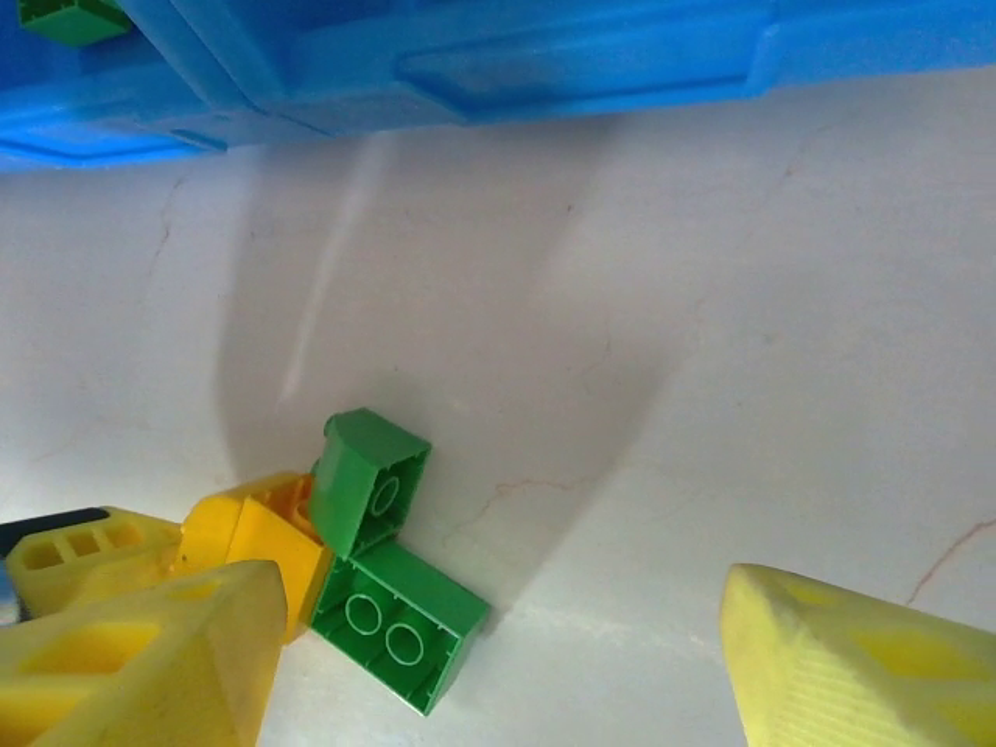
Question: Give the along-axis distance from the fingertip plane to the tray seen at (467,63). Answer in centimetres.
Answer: 7.5 cm or so.

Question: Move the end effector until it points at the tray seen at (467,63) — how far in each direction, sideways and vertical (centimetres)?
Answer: Approximately 0.8 cm left and 7.3 cm up.

